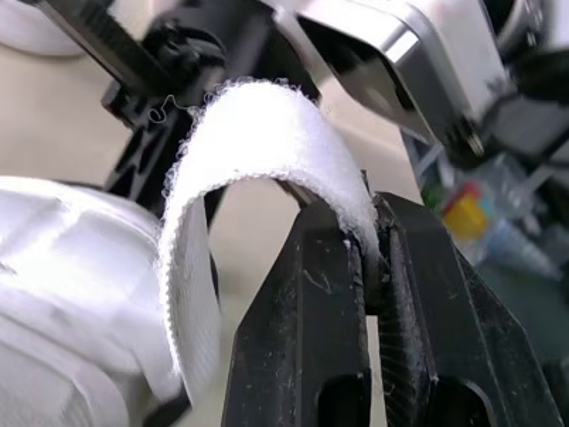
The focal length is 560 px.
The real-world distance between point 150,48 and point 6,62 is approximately 113 mm.
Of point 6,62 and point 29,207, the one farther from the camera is point 6,62.
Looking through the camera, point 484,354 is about 61 mm away.
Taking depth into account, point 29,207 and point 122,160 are 44 mm apart.
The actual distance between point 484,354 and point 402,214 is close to 26 mm.
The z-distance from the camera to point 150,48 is 168 mm.
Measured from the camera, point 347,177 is 81 mm away.
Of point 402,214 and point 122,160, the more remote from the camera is point 122,160.
